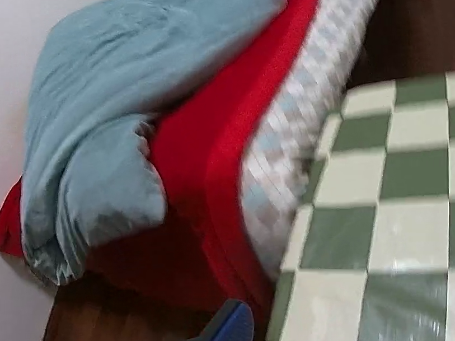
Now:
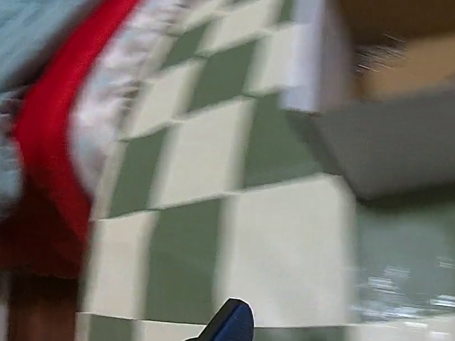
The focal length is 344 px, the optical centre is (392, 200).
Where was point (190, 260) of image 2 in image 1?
[408, 313]
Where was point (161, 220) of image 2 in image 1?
[374, 280]
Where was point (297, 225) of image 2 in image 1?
out of view
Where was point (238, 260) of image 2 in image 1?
[454, 315]
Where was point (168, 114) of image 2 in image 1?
[362, 194]
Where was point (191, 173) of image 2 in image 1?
[401, 249]
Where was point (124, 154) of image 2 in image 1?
[311, 218]
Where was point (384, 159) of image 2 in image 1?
out of view
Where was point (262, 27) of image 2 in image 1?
[439, 137]
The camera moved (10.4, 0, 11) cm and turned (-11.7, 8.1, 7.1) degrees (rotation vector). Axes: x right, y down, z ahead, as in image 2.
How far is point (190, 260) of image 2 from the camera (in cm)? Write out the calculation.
Same point in image 1: (408, 313)
Lens distortion: too large to triangulate
Depth by eye ≈ 18.0 cm
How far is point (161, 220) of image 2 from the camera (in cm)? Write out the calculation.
Same point in image 1: (374, 280)
Lens distortion: too large to triangulate
Depth by eye ≈ 19.8 cm
